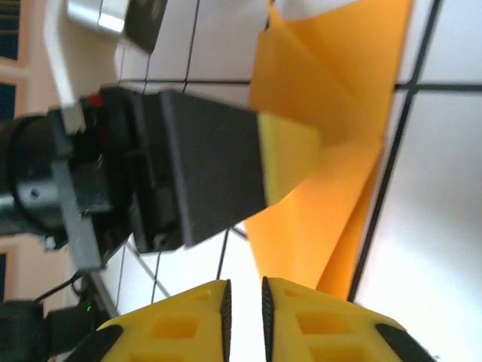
Looking at this frame, should the TCP go left to align with the orange paper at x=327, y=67?
Answer: nope
Robot self-check: advance 0.15m in gripper direction; still short of the orange paper?
Answer: nope
